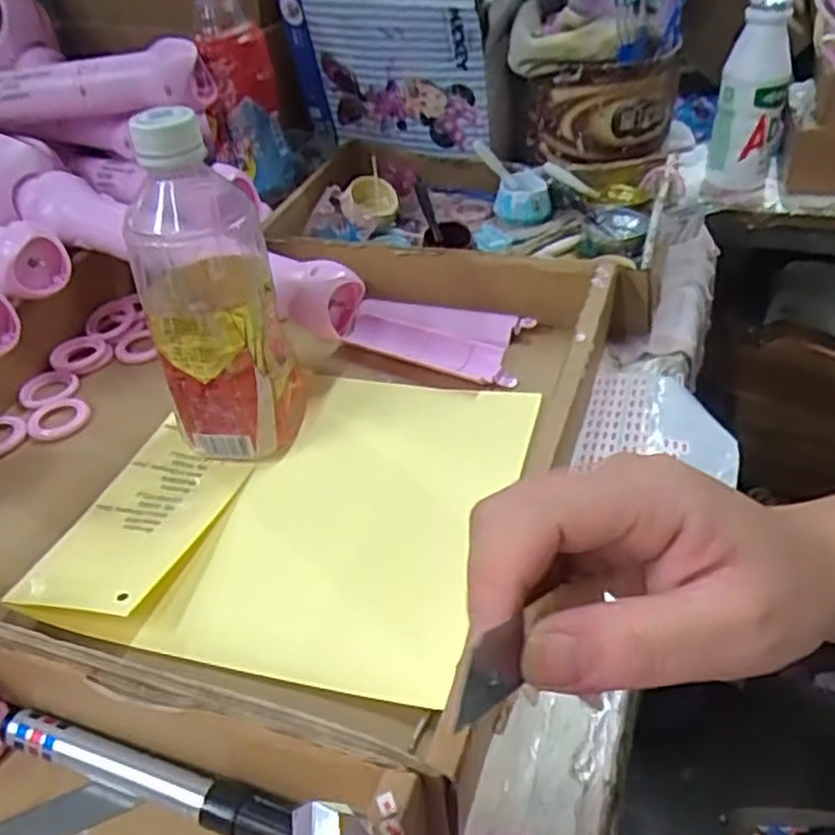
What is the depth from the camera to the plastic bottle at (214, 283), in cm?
39.7
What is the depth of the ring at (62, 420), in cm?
48.5
